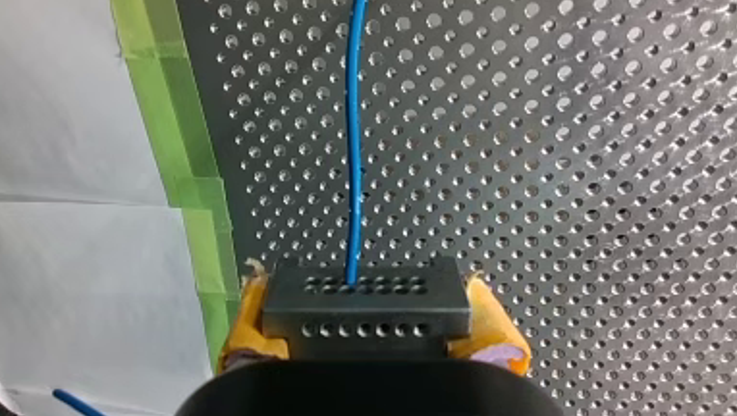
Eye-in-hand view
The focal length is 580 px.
Q1. please estimate depth for the surface at (x=43, y=278)
[centimetres]
A1. 54.4 cm.

Q2. please estimate depth for the surface at (x=60, y=226)
[centimetres]
A2. 50.7 cm.

Q3. please estimate depth for the surface at (x=647, y=401)
[centimetres]
A3. 46.8 cm.

Q4. please estimate depth for the surface at (x=720, y=83)
[centimetres]
A4. 36.2 cm.

Q5. please estimate depth for the surface at (x=143, y=27)
[centimetres]
A5. 41.3 cm.

